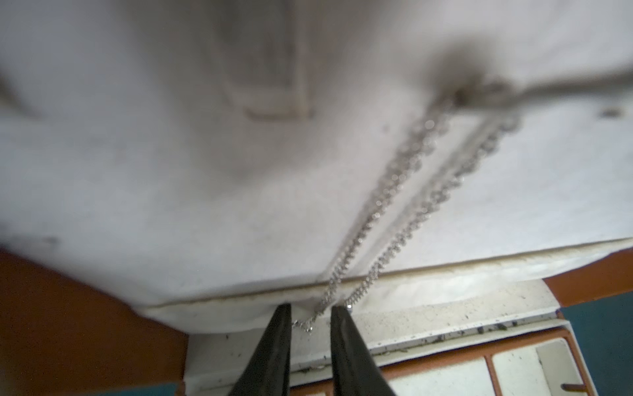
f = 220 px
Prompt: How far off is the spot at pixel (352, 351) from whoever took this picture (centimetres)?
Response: Approx. 6.6 centimetres.

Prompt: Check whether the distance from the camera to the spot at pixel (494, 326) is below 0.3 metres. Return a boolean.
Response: True

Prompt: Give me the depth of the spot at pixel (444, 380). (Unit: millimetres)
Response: Approx. 115 millimetres.

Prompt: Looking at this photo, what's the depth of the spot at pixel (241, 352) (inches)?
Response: Approx. 4.2 inches.

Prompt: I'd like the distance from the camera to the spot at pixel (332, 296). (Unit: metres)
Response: Approx. 0.092 metres.

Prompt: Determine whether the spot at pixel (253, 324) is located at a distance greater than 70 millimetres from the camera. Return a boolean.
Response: True

